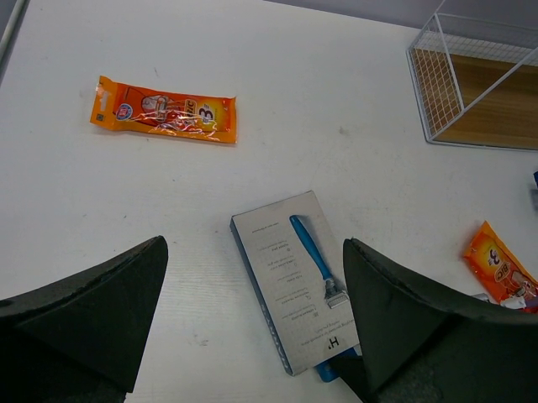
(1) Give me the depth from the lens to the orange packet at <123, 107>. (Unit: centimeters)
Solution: ~42.7 cm
